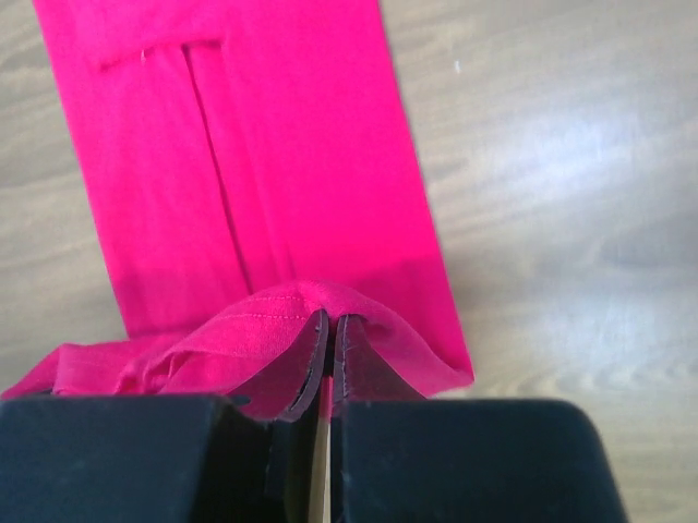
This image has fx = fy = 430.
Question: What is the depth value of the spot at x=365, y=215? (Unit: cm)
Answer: 25.4cm, roughly.

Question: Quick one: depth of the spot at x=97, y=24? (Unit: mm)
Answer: Approximately 280mm.

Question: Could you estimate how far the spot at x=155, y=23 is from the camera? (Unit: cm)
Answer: Roughly 26.8cm from the viewpoint.

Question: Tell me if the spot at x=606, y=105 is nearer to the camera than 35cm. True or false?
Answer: True.

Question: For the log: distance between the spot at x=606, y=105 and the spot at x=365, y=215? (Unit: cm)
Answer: 13.9cm

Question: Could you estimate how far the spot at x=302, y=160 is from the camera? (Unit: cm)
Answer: I'd estimate 25.9cm.

